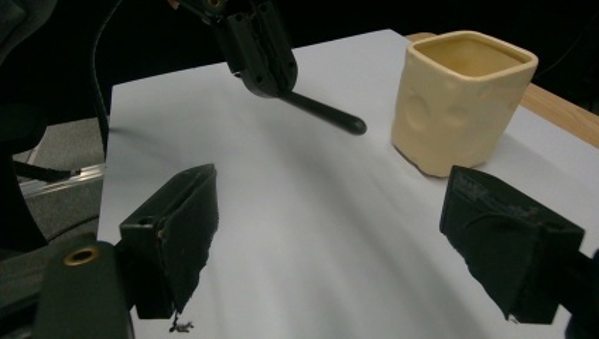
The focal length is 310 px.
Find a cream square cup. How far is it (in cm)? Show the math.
Location: (476, 62)
Opposite edges: (424, 172), (481, 34)
Apparent size = sqrt((481 - 424)^2 + (172 - 34)^2) = 149 px
Real size: about 13.7 cm
Distance = focal length * real size / apparent size = 310 * 13.7 / 149 = 28.5 cm
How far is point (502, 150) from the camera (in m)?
0.33
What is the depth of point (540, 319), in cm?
7.0
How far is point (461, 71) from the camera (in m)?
0.30
